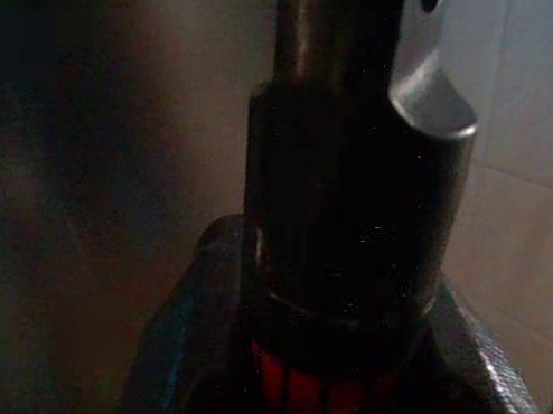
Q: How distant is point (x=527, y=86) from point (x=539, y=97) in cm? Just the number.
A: 1.8
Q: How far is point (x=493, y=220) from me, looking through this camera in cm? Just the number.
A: 62.9
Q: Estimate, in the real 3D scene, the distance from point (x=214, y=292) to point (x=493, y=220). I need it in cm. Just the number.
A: 64.2
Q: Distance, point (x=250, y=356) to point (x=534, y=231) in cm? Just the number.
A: 62.2
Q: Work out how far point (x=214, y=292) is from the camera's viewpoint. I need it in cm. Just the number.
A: 6.6
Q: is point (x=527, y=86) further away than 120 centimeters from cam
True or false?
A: False.
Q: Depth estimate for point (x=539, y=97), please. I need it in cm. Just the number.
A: 51.3
